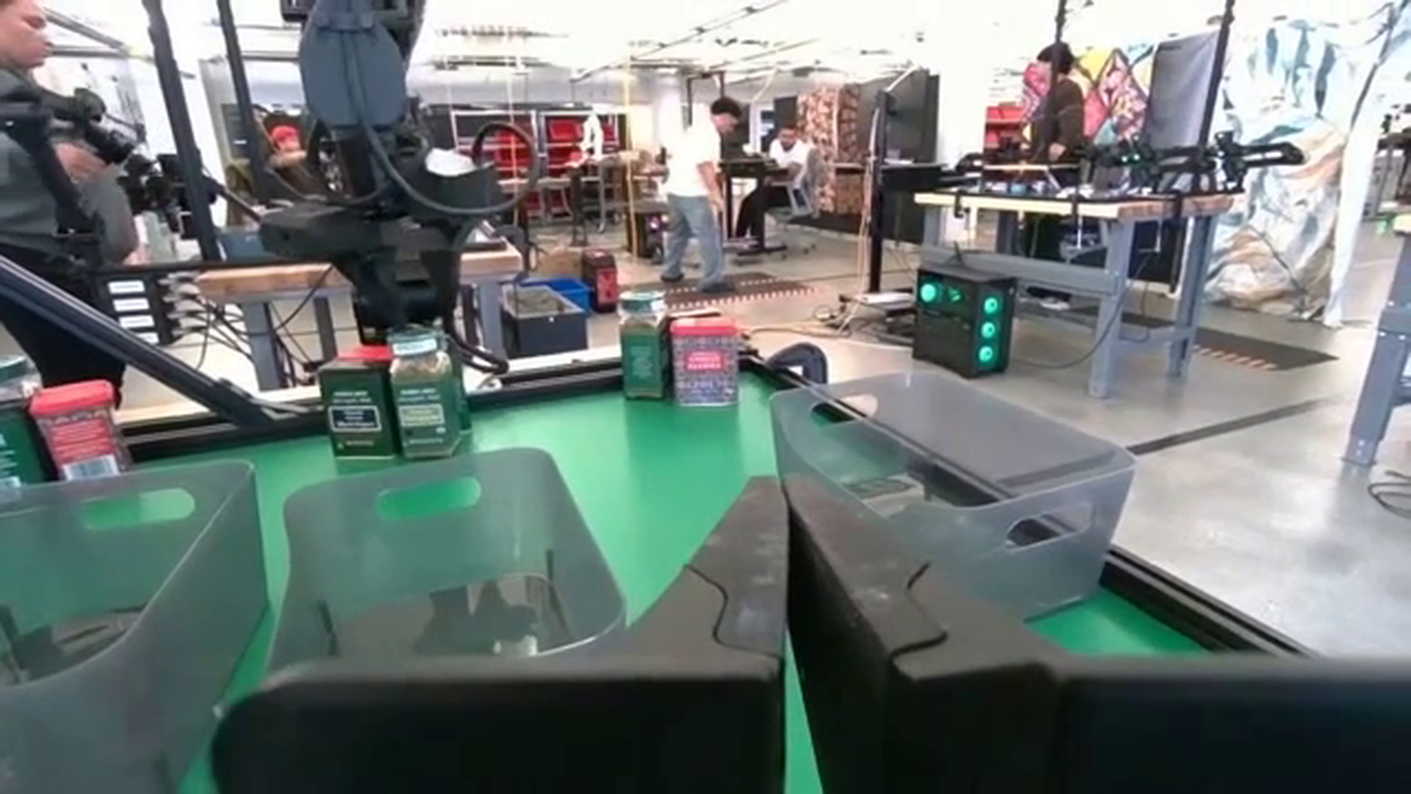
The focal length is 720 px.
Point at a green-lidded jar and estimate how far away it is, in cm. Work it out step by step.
Location: (644, 338)
Edges: (641, 291), (648, 397)
Size in the image = sqrt((648 - 641)**2 + (397 - 291)**2) = 106 px
Actual size ~ 11.2 cm
Depth = focal length * actual size / size in the image = 720 * 11.2 / 106 = 76.1 cm
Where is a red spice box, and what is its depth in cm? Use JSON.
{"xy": [71, 409], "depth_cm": 56.2}
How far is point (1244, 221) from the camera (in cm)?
404.2
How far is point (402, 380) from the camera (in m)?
0.609
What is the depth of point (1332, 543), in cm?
196.1
